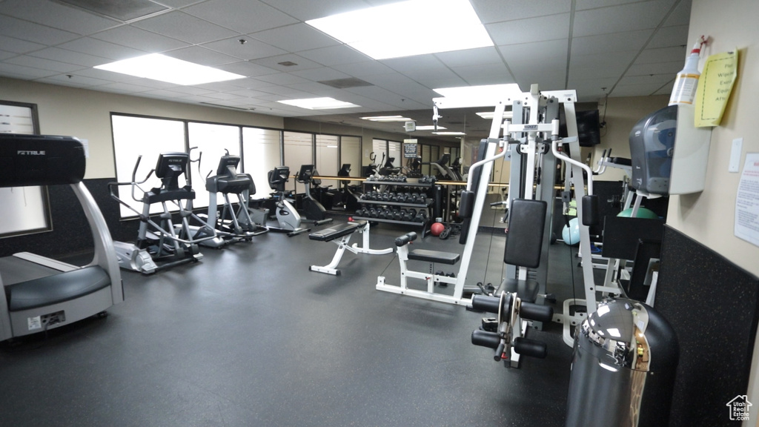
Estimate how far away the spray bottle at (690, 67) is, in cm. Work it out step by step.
Endpoints: (701, 35), (682, 104)
True size ≈ 29.2 cm
Size in pixels = √((701 − 682)² + (104 − 35)²) = 72 px
Focal length ≈ 350 px
Depth = focal length × true size ÷ size in pixels = 350 × 29.2 ÷ 72 = 141.9 cm
